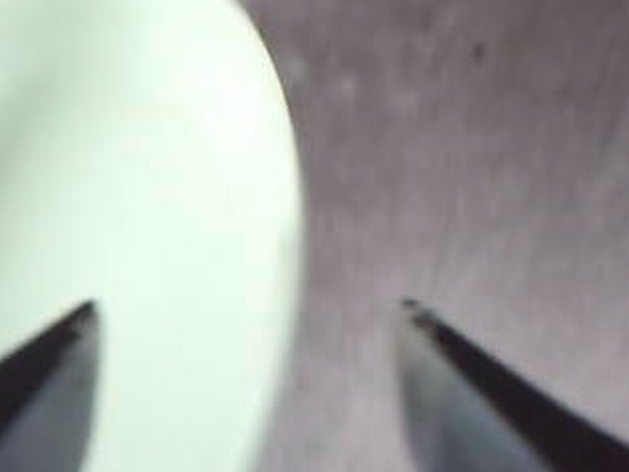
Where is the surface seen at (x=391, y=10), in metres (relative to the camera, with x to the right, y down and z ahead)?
(0.032, -0.093, 0.364)

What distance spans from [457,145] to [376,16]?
0.063 m

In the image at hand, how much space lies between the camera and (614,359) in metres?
0.348

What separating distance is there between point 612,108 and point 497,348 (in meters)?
0.102

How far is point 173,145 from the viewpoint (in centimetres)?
26.3

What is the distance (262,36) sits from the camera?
0.382 meters

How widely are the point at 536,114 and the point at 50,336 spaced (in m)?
0.273

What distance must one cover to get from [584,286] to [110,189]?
0.606ft

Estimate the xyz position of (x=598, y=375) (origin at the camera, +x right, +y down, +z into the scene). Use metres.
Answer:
(0.106, 0.052, 0.350)

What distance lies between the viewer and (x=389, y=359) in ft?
1.231

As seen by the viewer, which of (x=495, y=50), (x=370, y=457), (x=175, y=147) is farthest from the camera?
(x=370, y=457)

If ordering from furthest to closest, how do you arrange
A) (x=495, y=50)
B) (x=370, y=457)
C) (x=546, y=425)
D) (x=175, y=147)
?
1. (x=370, y=457)
2. (x=495, y=50)
3. (x=175, y=147)
4. (x=546, y=425)

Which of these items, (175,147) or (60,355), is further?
(175,147)

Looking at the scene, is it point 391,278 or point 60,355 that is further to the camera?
point 391,278

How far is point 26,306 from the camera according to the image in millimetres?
282

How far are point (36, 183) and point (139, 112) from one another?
43 mm

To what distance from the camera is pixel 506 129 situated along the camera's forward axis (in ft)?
1.161

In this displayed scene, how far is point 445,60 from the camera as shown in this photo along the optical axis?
35.9 centimetres

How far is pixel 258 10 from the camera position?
38.2 centimetres

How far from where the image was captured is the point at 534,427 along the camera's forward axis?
98 mm

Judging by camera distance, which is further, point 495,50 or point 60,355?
point 495,50

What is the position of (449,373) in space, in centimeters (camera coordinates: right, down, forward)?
(1.6, 1.6, 11.1)

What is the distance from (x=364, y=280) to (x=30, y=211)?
15.0 cm
